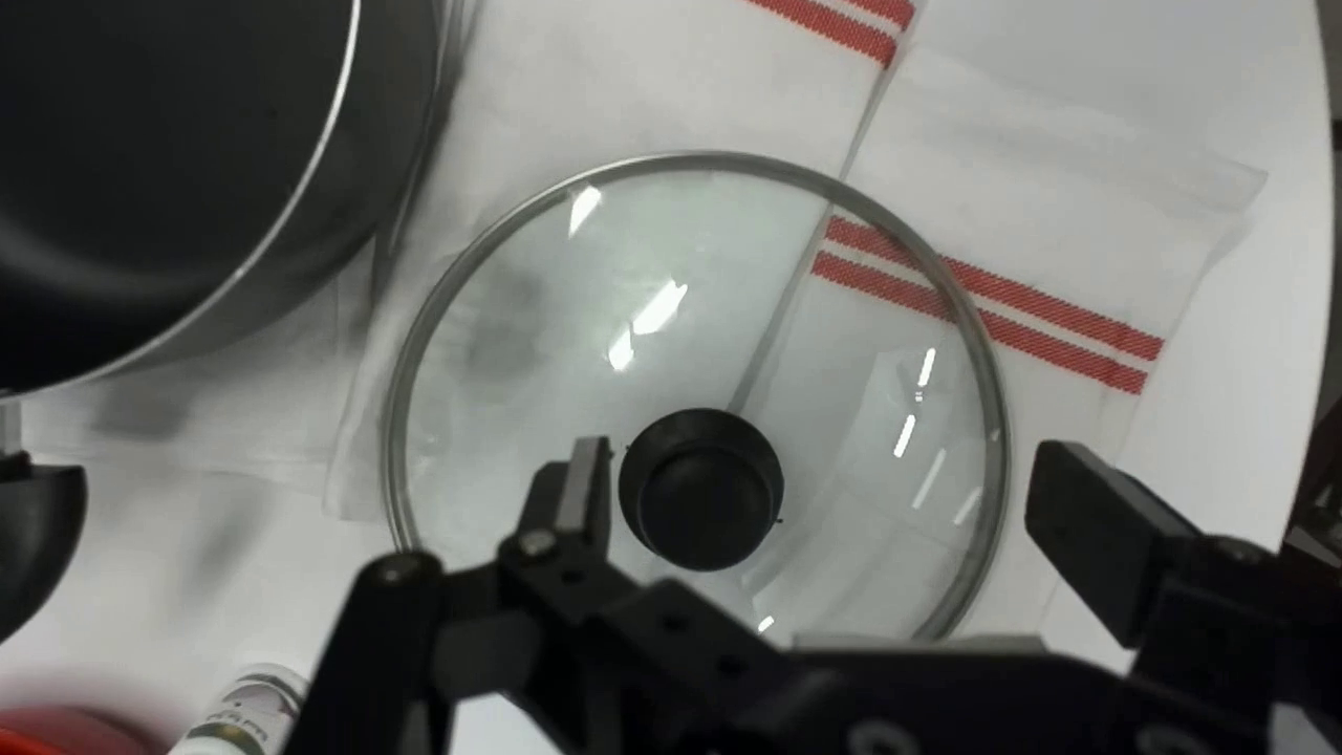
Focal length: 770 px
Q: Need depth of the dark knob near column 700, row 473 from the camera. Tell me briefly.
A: The depth is 25.1 cm.
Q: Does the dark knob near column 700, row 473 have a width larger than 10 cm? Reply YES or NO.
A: NO
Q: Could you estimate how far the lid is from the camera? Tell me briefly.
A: Close to 30.4 cm.
